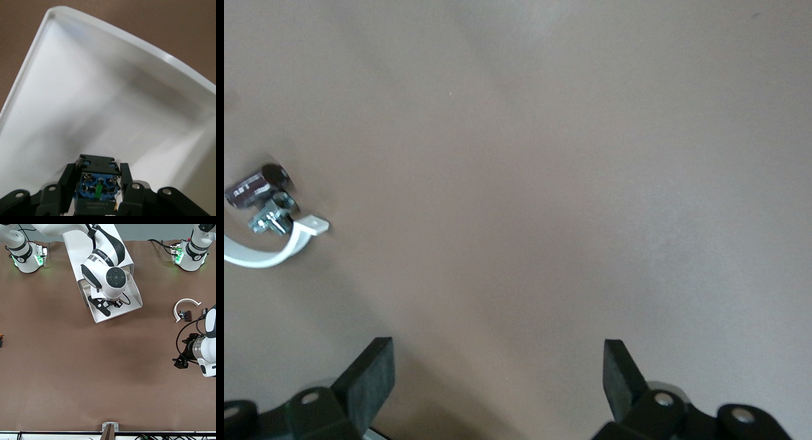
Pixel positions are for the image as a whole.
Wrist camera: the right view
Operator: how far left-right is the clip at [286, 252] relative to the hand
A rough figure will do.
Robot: 257 millimetres left.
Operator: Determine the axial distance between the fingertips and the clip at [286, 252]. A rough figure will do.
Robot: Approximately 238 millimetres.
